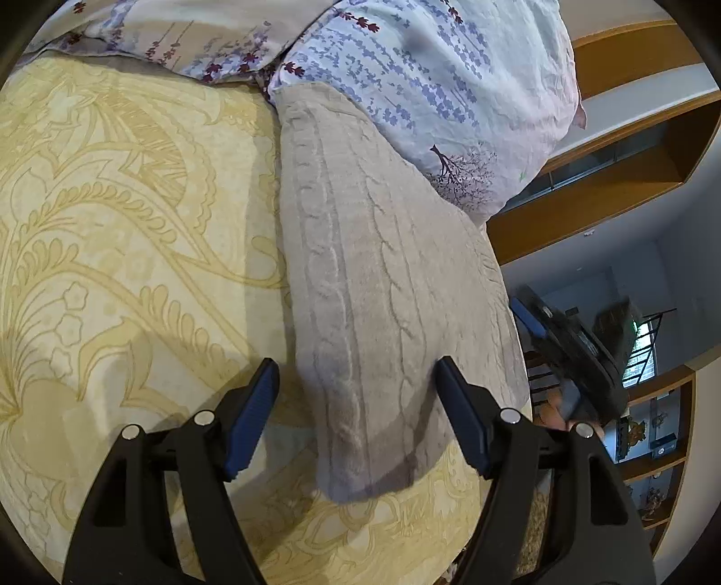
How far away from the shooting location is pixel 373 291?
0.393ft

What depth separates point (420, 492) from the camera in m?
0.17

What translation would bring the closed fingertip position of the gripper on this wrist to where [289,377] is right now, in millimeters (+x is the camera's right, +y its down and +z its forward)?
(-35, 7, 2)

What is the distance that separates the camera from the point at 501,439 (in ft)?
0.22

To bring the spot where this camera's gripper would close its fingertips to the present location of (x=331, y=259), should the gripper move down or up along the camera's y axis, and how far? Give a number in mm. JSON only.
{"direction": "up", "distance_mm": 50}

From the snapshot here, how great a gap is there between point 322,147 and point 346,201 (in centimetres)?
4.3

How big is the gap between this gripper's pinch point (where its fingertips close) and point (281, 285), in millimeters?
59

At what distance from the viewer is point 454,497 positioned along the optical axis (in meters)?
0.19

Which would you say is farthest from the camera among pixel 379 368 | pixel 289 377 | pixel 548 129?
pixel 548 129

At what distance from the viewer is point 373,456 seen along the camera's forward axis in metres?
0.10

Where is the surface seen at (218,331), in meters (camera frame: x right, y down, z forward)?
(-0.061, 0.017, 0.110)

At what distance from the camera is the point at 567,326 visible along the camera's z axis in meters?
0.20

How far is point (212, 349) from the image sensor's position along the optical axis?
0.10 m

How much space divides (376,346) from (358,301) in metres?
0.02

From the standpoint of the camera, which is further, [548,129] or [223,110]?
[548,129]

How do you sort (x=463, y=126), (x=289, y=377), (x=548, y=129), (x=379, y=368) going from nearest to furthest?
(x=379, y=368) < (x=289, y=377) < (x=463, y=126) < (x=548, y=129)

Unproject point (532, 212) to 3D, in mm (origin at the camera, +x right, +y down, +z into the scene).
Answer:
(1109, -520, 1460)

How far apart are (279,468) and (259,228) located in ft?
0.41

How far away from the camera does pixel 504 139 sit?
0.829ft

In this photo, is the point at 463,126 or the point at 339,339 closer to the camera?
the point at 339,339

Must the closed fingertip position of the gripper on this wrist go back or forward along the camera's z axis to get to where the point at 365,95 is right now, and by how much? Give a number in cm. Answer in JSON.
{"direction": "forward", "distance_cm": 5.1}

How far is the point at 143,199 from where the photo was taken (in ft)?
0.31

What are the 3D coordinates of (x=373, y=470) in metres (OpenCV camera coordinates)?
(0.006, 0.073, 0.098)

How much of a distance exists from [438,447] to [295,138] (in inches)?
7.55

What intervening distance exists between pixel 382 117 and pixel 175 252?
0.19 metres

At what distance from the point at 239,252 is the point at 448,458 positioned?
0.755 ft

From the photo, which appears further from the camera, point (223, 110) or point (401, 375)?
point (223, 110)
